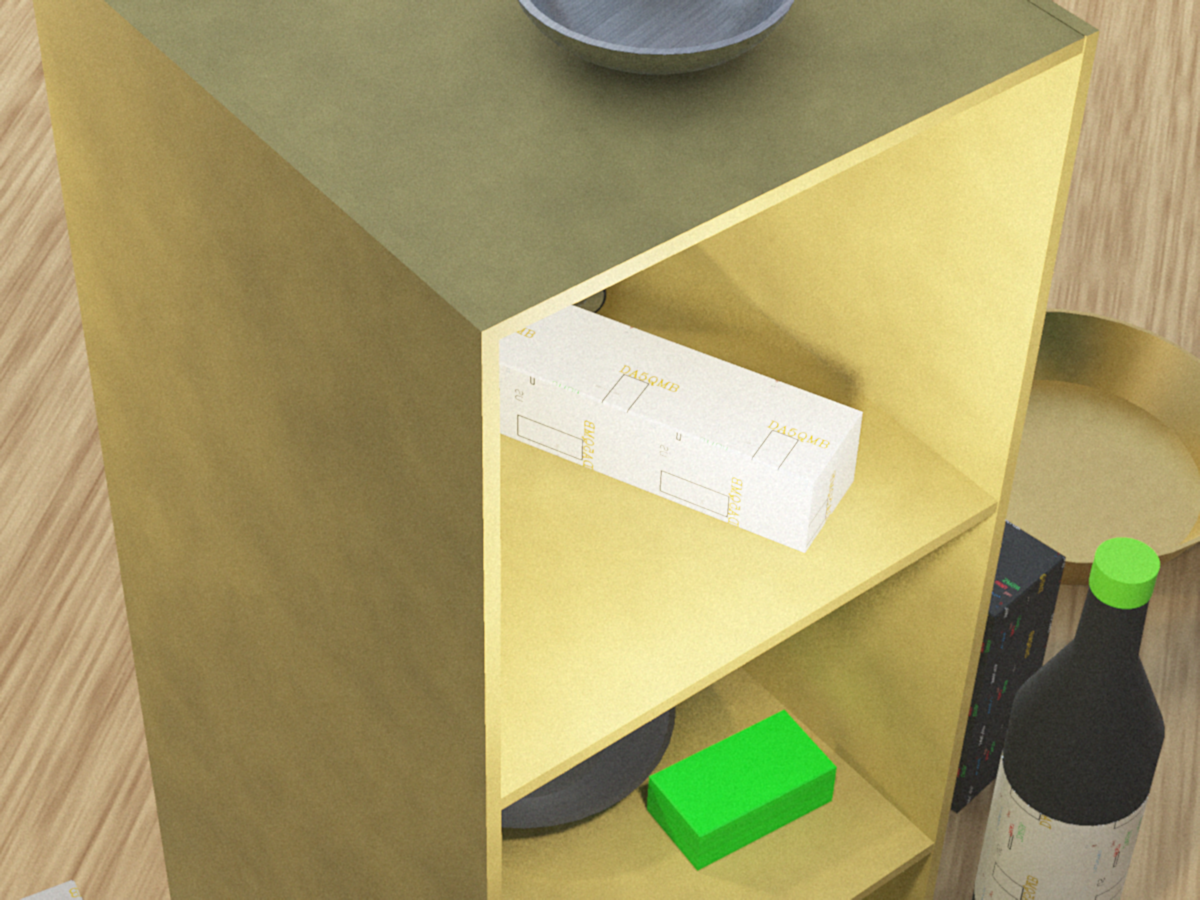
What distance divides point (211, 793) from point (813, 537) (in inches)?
12.76

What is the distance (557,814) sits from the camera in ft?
3.707

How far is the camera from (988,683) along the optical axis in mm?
1373

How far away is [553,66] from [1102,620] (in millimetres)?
486

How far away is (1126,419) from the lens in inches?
66.41

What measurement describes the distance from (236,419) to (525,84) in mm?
179

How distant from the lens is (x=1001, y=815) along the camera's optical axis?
4.227ft

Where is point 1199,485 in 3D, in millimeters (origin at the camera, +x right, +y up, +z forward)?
(391, -23, 1642)

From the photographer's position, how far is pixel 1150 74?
78.22 inches

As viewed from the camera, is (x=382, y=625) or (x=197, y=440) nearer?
(x=382, y=625)

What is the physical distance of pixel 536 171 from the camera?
2.574 ft

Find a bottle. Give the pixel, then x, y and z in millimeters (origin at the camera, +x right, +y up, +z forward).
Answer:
(1079, 750), at (233, -146, 1223)

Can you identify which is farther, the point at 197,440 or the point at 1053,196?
the point at 197,440

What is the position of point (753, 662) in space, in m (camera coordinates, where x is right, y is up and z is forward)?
(0.074, -0.102, 1.210)

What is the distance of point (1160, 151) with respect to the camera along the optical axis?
191.3 cm

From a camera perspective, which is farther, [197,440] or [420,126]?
[197,440]

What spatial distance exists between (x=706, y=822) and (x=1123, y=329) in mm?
697

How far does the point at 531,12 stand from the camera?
2.648 ft
